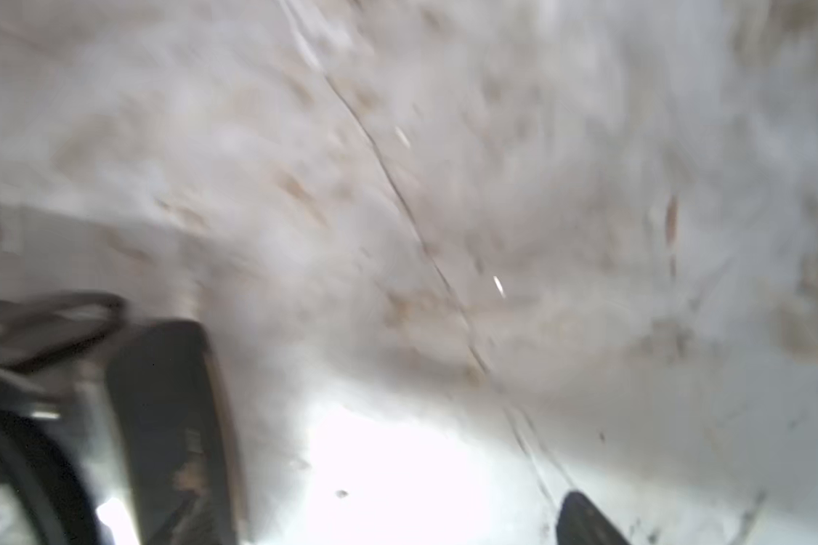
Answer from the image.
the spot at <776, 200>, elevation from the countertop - 0.0 inches
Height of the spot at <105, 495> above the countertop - 1.5 inches
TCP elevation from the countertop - 1.3 inches
